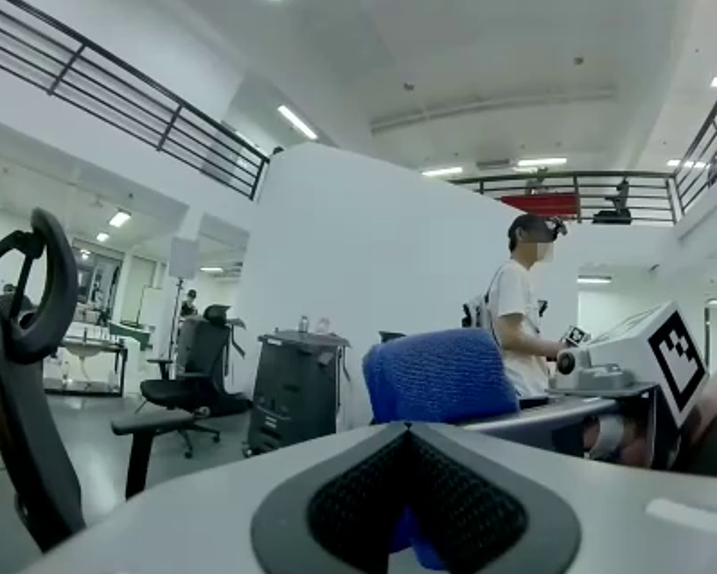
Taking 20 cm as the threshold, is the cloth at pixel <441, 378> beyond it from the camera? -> no
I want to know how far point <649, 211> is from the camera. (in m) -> 2.482 m
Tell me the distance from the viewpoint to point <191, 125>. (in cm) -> 317.1 cm
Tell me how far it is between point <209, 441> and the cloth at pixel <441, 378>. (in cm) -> 273.5 cm
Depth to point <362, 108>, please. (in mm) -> 5728 mm
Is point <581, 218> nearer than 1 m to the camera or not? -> no
